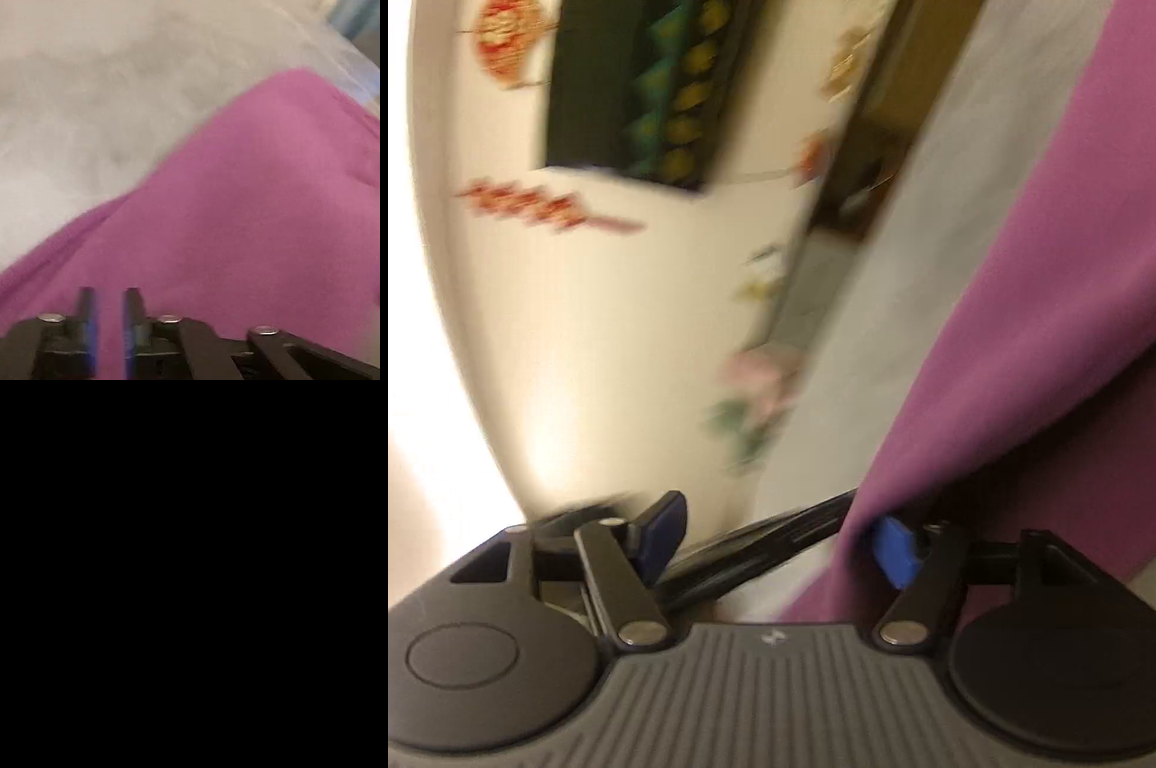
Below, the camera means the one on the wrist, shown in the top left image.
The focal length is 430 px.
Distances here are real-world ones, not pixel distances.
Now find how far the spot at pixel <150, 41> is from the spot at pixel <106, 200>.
19.5 cm.
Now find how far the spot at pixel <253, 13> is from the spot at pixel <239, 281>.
42.8 cm.
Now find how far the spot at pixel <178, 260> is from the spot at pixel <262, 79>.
26.6 cm.
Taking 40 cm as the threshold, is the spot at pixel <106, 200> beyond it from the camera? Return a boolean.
False
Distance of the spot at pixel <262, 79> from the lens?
42.2 cm.
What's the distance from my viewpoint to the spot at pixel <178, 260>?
21.2 cm.
